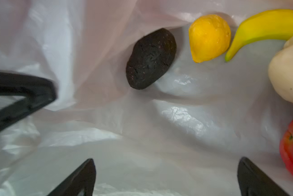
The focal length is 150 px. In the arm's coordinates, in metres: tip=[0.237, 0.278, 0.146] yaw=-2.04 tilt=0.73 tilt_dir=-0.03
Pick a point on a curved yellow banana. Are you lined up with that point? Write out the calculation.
Curved yellow banana: at (278, 24)
Going straight down, the gripper lands at: (198, 138)
Gap right in the picture: about 0.101 m
Gap up in the picture: about 0.128 m
Picture right, in the arm's axes = (cos(yaw), sin(yaw)) = (cos(-2.04), sin(-2.04)) = (-0.452, -0.892)
Picture up, in the arm's axes = (-sin(yaw), cos(yaw)) = (0.892, -0.452)
Move = gap right * picture right + gap up * picture up = 0.101 * (-0.452, -0.892) + 0.128 * (0.892, -0.452) = (0.069, -0.148) m
Goal = tip + move = (0.237, 0.278) + (0.069, -0.148) = (0.306, 0.130) m
Length of the move = sqrt(0.069^2 + (-0.148)^2) = 0.163 m
Lined up (within 0.02 m)? 0.163 >= 0.02, so no
